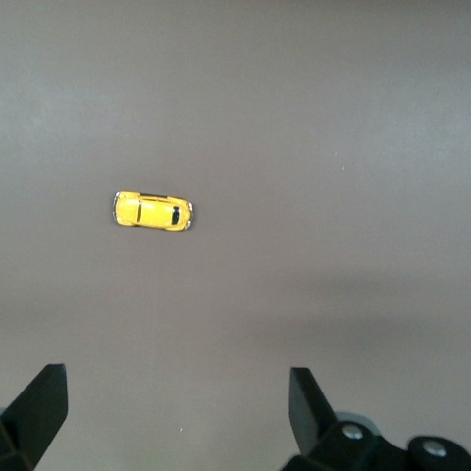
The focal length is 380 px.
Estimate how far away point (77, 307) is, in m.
0.575
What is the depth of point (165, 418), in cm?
60.5
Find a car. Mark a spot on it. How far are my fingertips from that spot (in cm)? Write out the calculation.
Where the fingertips would meet: at (181, 375), depth: about 16.4 cm
Car: at (153, 210), depth: about 51.7 cm
Forward = object depth - fingertip depth = 51.7 - 16.4 = 35.3 cm
Right of the fingertips: about -6.1 cm
Down from the fingertips: about -9.6 cm
Total distance = sqrt(forward^2 + right^2 + down^2) = sqrt(35.3^2 + (-6.1)^2 + (-9.6)^2) = 37.1 cm
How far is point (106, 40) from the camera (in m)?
0.514
